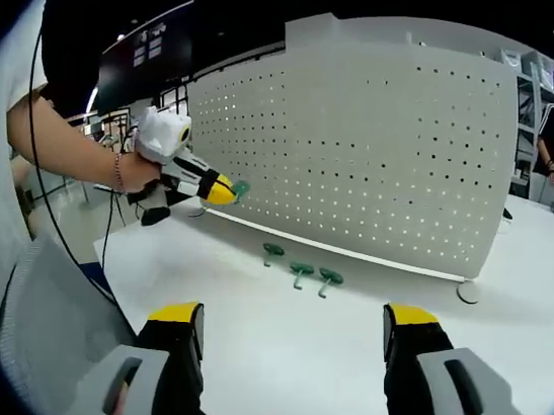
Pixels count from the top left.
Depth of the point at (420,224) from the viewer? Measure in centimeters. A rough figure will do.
Approximately 29 cm.
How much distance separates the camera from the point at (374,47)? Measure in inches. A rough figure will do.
Its depth is about 9 in.
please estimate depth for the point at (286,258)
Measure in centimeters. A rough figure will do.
40 cm.
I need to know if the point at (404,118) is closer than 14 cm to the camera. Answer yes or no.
no
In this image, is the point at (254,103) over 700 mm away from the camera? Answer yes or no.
no
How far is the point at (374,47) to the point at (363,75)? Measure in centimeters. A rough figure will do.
Around 5 cm, point to point.
